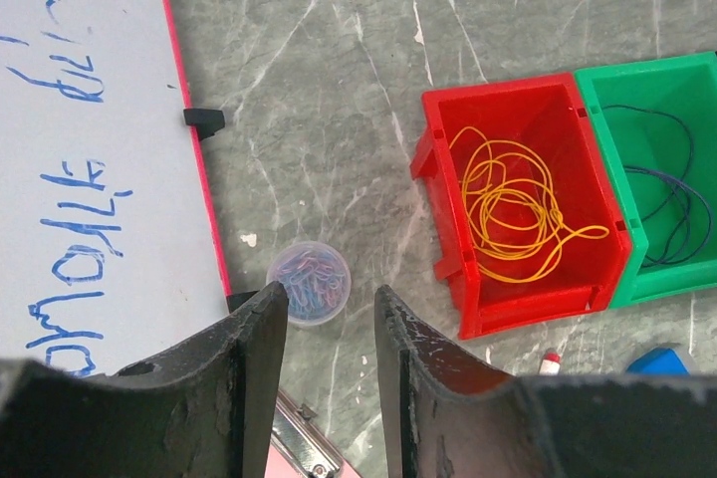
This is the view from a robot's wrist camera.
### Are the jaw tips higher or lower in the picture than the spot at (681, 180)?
lower

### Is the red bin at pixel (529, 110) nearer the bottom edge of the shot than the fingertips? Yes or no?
no

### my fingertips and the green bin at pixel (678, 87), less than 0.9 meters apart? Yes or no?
yes

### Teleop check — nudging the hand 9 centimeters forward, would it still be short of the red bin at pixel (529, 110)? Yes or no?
yes

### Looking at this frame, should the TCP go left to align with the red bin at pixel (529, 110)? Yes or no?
no

